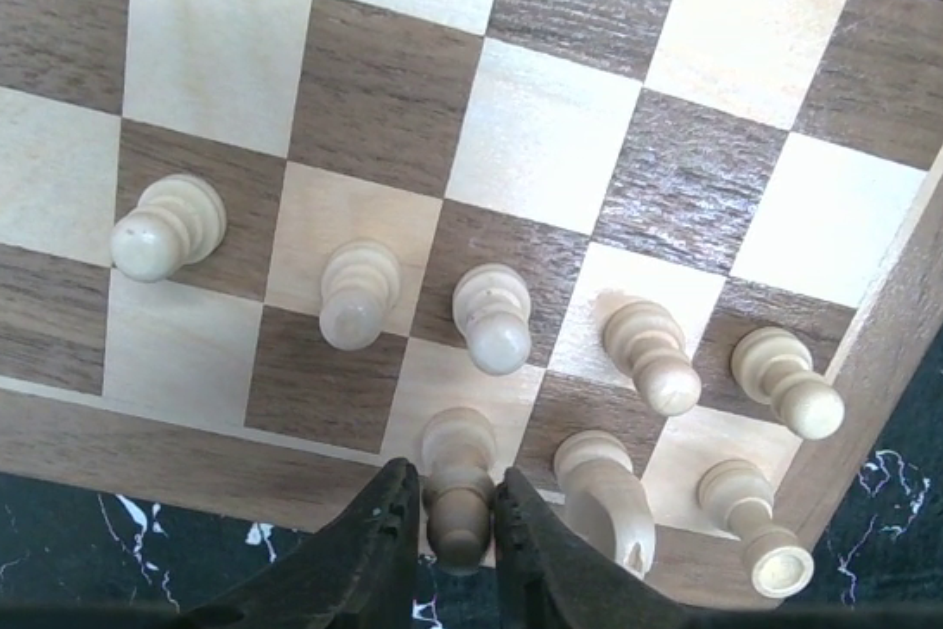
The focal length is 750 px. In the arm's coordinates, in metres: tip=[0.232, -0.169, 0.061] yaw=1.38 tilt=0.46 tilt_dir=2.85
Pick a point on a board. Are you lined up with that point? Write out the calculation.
Board: pixel (708, 144)
Spot straight below the gripper: (453, 481)
Error right in the image ≈ 0.050 m
Error up in the image ≈ 0.063 m
Image right, in the arm's axes = (cos(yaw), sin(yaw)) = (cos(1.38), sin(1.38)) = (0.190, 0.982)
Image up, in the arm's axes = (-sin(yaw), cos(yaw)) = (-0.982, 0.190)
Move = error right × image right + error up × image up = 0.050 × (0.190, 0.982) + 0.063 × (-0.982, 0.190) = (-0.052, 0.061) m
Goal = tip + move = (0.232, -0.169) + (-0.052, 0.061) = (0.180, -0.108) m
Distance to move = √((-0.052)² + 0.061²) = 0.080 m
Lined up (within 0.02 m)? 0.080 ≥ 0.02, so no
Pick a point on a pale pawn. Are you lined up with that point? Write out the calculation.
Pale pawn: pixel (170, 230)
Spot straight below the gripper: (453, 481)
Error right in the image ≈ -0.047 m
Error up in the image ≈ 0.051 m
Image right, in the arm's axes = (cos(yaw), sin(yaw)) = (cos(1.38), sin(1.38)) = (0.190, 0.982)
Image up, in the arm's axes = (-sin(yaw), cos(yaw)) = (-0.982, 0.190)
Move = error right × image right + error up × image up = -0.047 × (0.190, 0.982) + 0.051 × (-0.982, 0.190) = (-0.059, -0.036) m
Goal = tip + move = (0.232, -0.169) + (-0.059, -0.036) = (0.173, -0.205) m
Distance to move = √((-0.059)² + (-0.036)²) = 0.069 m
Lined up (within 0.02 m)? 0.069 ≥ 0.02, so no
